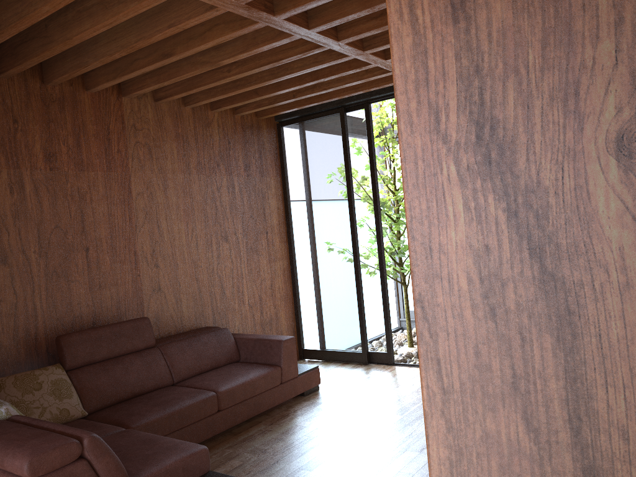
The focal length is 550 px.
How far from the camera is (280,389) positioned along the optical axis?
3.86m

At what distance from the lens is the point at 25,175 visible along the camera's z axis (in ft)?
10.9

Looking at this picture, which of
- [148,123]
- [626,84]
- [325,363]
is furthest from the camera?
[325,363]

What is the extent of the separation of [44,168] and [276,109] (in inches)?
82.7

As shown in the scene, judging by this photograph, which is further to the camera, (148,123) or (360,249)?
(360,249)

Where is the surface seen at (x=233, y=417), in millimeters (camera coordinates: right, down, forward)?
(-593, 1112, 3480)

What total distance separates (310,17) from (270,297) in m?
2.73

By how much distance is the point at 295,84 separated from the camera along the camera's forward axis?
4051 mm

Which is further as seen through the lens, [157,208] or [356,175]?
[356,175]

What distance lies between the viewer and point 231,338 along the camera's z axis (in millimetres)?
4148

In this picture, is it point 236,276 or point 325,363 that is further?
point 325,363

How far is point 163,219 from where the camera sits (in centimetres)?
411

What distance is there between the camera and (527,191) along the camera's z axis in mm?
265

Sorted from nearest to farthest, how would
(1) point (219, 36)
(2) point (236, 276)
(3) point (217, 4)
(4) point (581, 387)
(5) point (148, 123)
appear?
(4) point (581, 387) → (3) point (217, 4) → (1) point (219, 36) → (5) point (148, 123) → (2) point (236, 276)

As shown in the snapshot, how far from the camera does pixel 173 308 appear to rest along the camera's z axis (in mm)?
4133

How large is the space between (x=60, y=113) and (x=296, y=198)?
2237mm

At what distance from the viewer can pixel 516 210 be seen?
27 cm

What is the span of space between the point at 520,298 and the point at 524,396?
1.9 inches

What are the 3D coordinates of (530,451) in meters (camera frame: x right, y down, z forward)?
(0.10, 0.10, 0.27)

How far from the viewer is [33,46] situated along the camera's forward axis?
295 centimetres

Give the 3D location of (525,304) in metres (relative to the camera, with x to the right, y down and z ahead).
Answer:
(0.10, 0.03, 0.27)

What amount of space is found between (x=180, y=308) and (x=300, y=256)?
4.59 feet

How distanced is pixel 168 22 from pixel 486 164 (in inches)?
111
